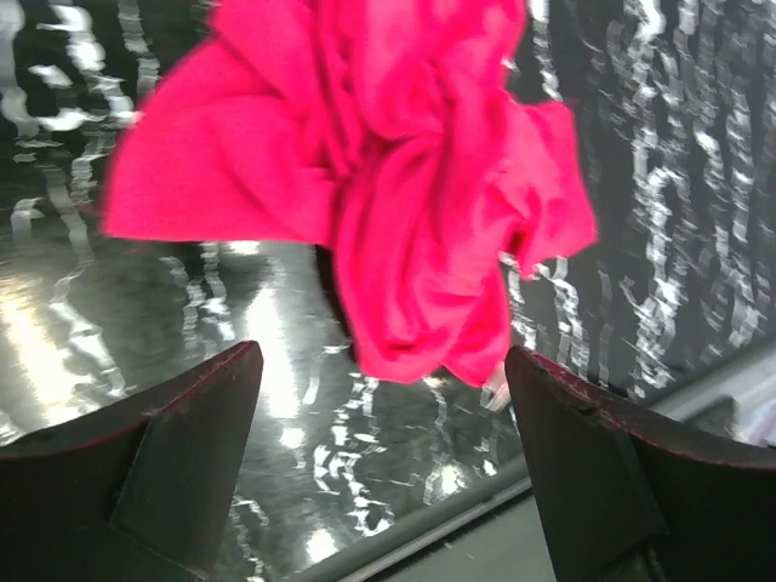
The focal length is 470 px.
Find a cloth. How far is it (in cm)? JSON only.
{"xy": [357, 127], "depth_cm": 26.0}
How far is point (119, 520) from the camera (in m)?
0.073
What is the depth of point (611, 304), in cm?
43.0
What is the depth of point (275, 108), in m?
0.262
